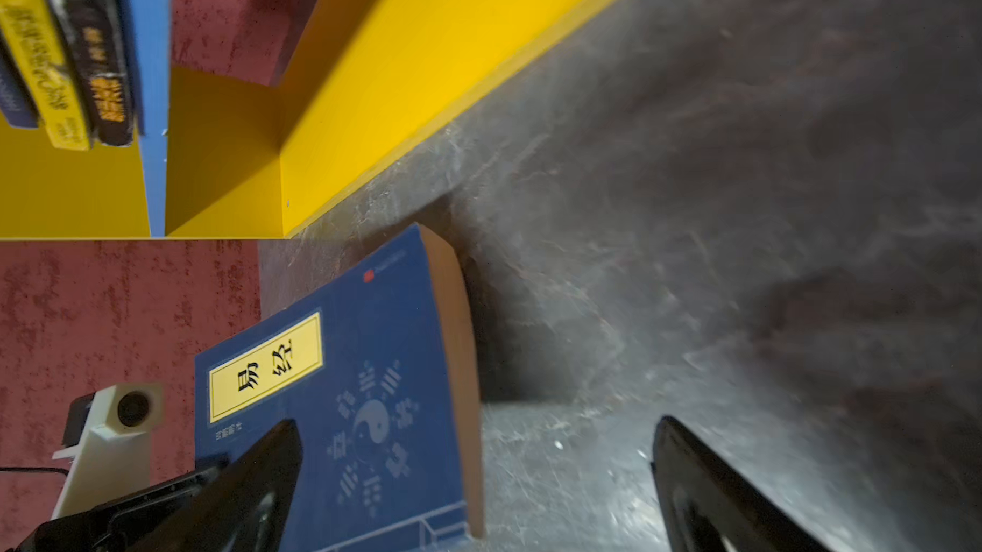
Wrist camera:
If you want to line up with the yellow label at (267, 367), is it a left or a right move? left
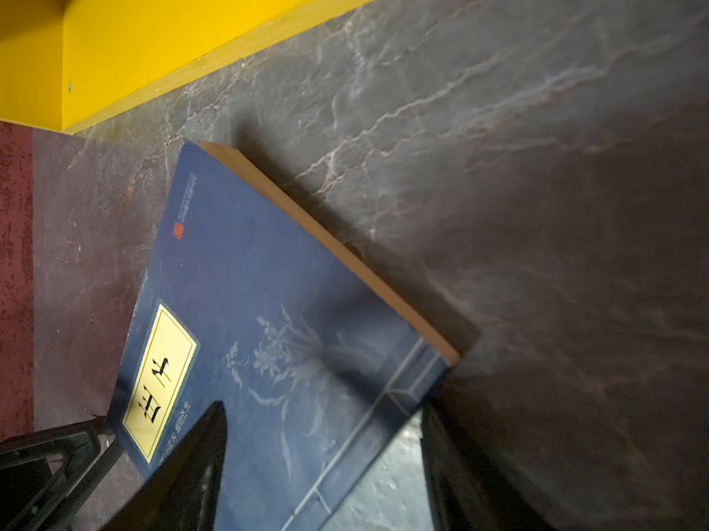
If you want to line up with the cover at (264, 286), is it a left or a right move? left
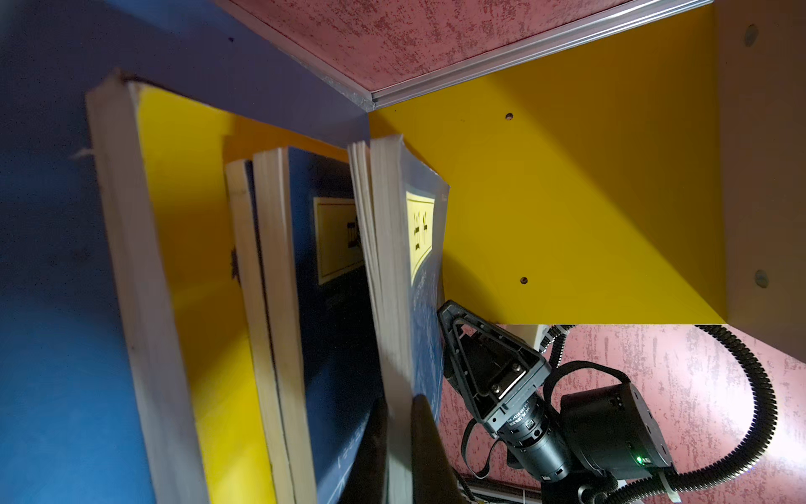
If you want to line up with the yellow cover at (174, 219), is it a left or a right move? left
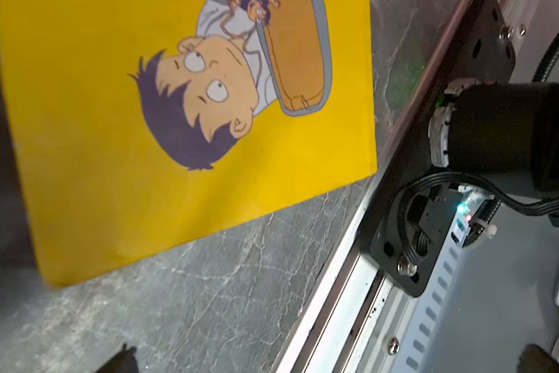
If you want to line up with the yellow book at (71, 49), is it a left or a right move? left
